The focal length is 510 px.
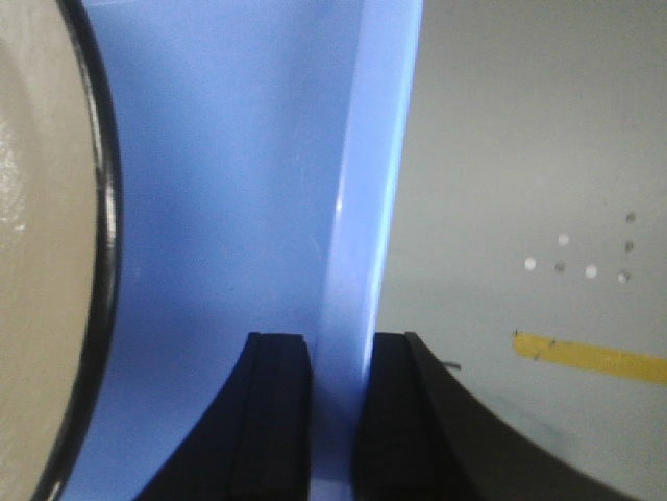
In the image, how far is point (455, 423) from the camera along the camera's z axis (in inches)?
3.02

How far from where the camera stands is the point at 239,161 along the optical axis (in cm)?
18.1

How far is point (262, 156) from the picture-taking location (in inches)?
7.01

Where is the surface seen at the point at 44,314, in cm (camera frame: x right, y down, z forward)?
(-7.8, 2.2, 14.1)

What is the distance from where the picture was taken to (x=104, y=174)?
0.323ft

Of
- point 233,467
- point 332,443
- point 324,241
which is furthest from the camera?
point 324,241

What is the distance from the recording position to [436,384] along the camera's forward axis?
0.09m

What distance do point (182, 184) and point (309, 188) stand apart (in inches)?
1.93

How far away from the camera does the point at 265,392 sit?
0.09 m

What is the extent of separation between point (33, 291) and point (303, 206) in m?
0.08

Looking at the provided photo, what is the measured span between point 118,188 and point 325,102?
0.292ft

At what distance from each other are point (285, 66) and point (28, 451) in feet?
0.43

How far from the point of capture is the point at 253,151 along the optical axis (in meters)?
0.18

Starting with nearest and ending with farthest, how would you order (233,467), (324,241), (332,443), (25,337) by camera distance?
1. (233,467)
2. (332,443)
3. (25,337)
4. (324,241)

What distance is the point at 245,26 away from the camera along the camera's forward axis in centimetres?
18.0

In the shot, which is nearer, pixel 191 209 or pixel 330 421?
pixel 330 421

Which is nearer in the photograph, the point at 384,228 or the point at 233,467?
the point at 233,467

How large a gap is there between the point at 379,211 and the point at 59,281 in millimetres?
94

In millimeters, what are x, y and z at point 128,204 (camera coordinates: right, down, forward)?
(-75, -11, 190)

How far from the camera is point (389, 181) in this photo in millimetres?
110

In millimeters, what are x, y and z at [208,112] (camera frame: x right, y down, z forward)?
(-44, -44, 184)

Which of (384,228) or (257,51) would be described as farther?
(257,51)

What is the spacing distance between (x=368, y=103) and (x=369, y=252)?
0.108 ft
